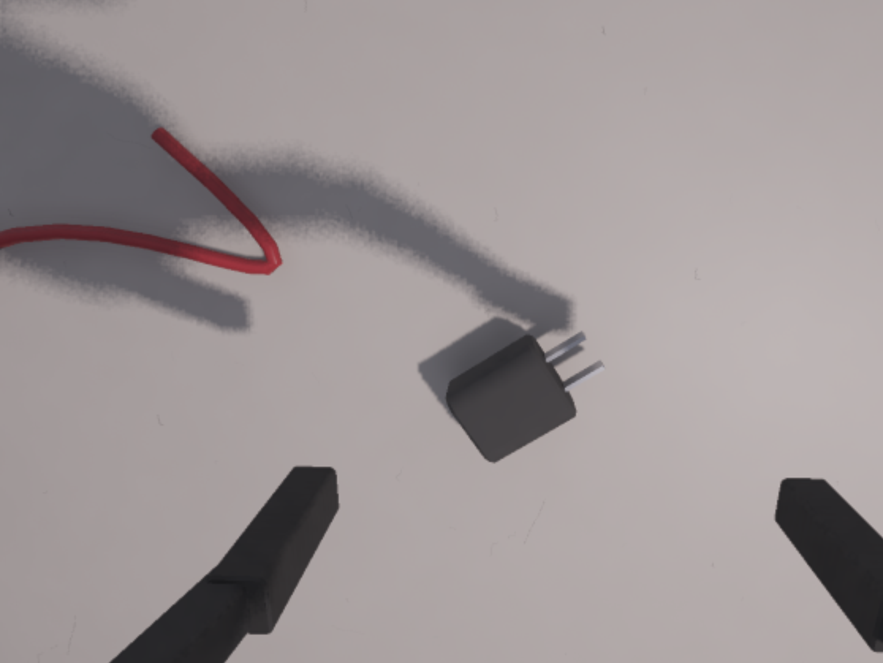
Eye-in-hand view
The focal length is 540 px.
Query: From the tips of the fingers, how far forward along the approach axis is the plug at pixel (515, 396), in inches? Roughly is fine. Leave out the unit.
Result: 2
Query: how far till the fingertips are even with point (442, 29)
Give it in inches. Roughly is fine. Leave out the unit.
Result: 3
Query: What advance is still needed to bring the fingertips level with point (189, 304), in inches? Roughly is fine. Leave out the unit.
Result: 3
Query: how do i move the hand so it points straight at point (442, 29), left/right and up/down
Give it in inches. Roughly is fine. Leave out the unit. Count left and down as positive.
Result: (1, -5)
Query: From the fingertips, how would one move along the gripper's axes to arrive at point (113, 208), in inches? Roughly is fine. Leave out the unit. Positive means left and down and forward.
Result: (6, -2, 3)
